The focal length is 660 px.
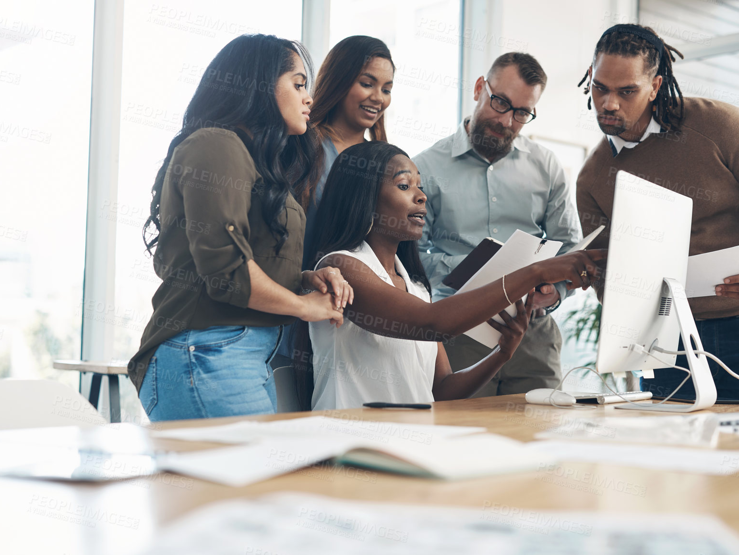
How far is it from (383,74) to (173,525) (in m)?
1.89

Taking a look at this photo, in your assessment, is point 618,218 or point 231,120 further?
point 231,120

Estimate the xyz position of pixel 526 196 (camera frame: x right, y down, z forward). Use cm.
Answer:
(59, -30, 249)

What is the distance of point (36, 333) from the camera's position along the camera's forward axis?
289 centimetres

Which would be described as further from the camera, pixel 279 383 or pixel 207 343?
pixel 279 383

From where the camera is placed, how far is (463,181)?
2.51 m

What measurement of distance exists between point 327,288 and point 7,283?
1904mm

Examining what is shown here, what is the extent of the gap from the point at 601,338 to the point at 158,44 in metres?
2.71

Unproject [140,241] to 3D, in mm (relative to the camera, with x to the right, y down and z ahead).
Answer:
(-1094, -172, 3167)

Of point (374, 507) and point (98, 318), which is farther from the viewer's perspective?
point (98, 318)

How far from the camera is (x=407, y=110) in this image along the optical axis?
419 cm

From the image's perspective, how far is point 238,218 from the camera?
1393 millimetres

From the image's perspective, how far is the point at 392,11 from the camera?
4.12m

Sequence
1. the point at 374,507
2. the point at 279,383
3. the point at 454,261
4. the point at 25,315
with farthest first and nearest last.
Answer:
the point at 25,315
the point at 454,261
the point at 279,383
the point at 374,507

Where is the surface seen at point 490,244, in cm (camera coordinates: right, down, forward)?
(32, -9, 176)

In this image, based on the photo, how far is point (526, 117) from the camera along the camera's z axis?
2467 millimetres

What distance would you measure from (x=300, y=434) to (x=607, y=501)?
1.17ft

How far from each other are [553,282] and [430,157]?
1.21 metres

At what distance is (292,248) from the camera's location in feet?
5.11

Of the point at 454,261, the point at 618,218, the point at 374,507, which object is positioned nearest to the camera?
the point at 374,507

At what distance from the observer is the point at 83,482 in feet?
2.06

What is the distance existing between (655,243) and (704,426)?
447mm

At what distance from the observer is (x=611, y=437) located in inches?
37.3
